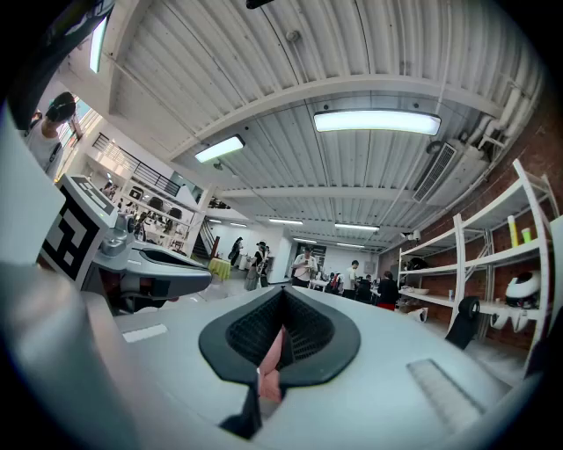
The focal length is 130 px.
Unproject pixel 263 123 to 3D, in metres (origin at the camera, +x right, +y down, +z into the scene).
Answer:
(-0.281, -1.416, 1.650)

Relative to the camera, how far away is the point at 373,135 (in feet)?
4.485

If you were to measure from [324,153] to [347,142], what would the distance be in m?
0.413

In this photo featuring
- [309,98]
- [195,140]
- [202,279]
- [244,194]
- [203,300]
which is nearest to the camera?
[202,279]

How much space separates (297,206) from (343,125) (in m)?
3.031

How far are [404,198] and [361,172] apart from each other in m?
1.020

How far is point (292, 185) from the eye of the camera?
3.030 metres

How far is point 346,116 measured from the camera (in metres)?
0.965

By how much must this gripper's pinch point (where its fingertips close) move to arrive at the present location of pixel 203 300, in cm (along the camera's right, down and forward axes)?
(-163.0, 157.0, 216.5)

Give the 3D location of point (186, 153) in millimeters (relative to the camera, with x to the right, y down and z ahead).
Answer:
(-2267, -1601, 2503)

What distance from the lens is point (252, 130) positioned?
1800 mm

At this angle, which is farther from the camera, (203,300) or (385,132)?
(203,300)

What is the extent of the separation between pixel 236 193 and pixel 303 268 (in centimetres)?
288.8

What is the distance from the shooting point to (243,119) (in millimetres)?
1623

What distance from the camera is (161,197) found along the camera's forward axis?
2.481 m

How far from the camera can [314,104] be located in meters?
1.231

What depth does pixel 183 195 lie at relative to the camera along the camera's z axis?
7295 mm

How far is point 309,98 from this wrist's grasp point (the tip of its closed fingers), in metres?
1.841

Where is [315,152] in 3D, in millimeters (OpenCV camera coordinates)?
(520, -1115, 1968)

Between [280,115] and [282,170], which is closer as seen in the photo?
[280,115]

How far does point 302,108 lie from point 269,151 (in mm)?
983

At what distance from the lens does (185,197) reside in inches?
284.91

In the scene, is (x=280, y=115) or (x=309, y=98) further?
(x=280, y=115)

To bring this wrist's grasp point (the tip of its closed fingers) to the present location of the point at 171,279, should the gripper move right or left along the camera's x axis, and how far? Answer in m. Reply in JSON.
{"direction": "left", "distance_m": 0.110}

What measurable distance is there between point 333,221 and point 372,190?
88.51 inches

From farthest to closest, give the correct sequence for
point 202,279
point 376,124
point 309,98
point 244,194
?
point 244,194, point 309,98, point 376,124, point 202,279

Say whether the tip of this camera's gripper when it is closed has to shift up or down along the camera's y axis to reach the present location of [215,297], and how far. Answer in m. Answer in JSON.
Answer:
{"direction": "down", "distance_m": 1.693}
